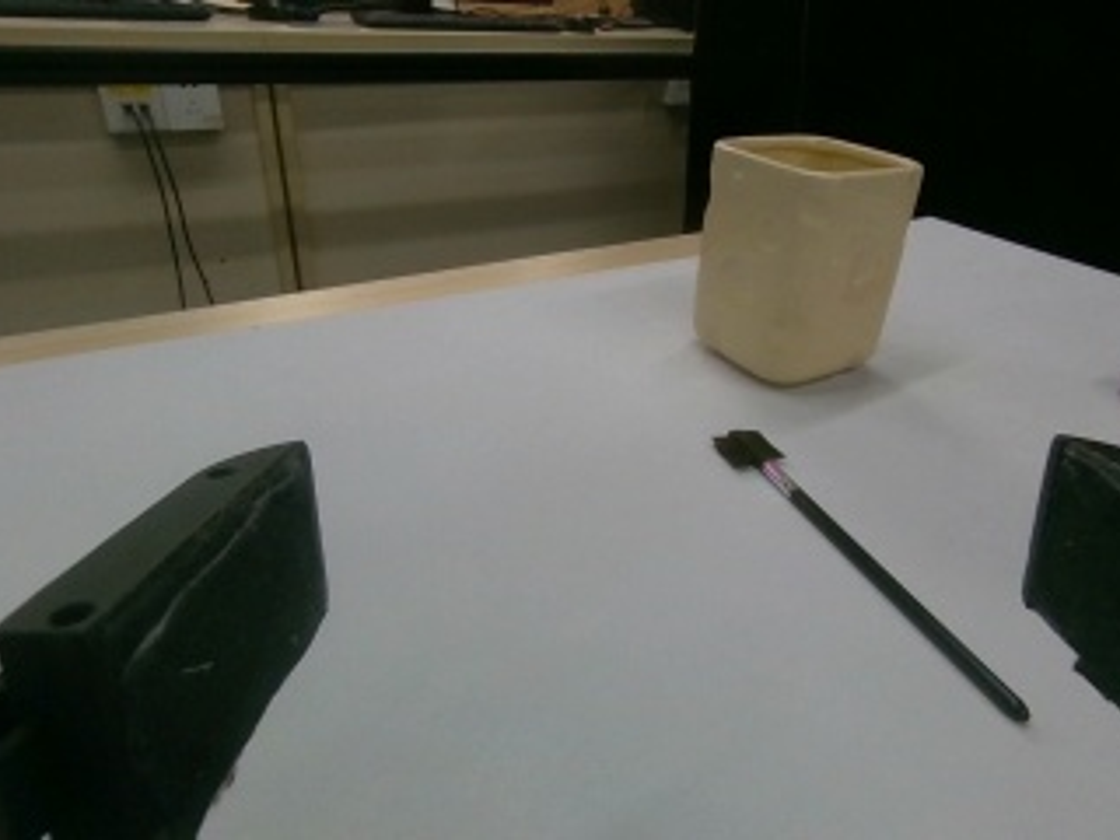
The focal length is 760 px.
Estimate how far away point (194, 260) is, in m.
1.356
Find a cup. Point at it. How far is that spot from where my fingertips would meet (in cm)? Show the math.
Where the fingertips would meet: pixel (664, 471), depth ≈ 11.4 cm
Cup: pixel (813, 201), depth ≈ 33.5 cm
Forward = object depth - fingertip depth = 33.5 - 11.4 = 22.1 cm
Right of the fingertips ≈ 8.5 cm
Down from the fingertips ≈ -10.5 cm
Distance = sqrt(forward^2 + right^2 + down^2) = sqrt(22.1^2 + 8.5^2 + (-10.5)^2) = 25.9 cm
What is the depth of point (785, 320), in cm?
36.5
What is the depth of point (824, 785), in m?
0.197
